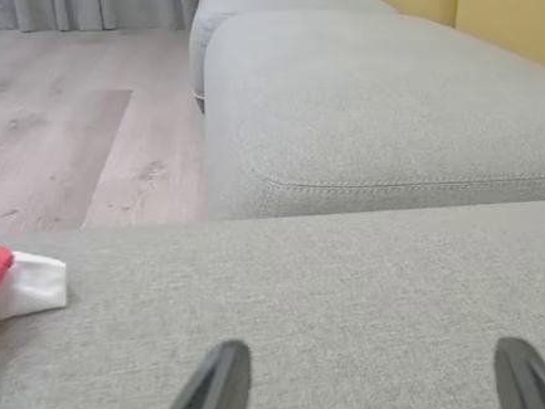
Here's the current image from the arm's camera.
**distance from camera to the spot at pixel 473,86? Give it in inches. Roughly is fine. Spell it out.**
Thirty inches.

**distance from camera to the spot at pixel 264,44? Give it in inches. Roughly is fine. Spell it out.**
Forty-one inches.

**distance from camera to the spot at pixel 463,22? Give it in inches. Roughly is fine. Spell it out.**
Sixty inches.

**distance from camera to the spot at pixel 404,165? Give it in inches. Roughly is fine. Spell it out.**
Twenty-three inches.

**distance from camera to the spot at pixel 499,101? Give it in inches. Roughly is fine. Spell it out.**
Twenty-seven inches.

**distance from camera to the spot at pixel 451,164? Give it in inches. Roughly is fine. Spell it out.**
Twenty-three inches.

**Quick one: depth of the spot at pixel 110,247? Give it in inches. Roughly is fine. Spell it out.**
Thirteen inches.

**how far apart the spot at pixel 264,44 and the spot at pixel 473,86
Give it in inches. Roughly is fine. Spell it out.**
Sixteen inches.

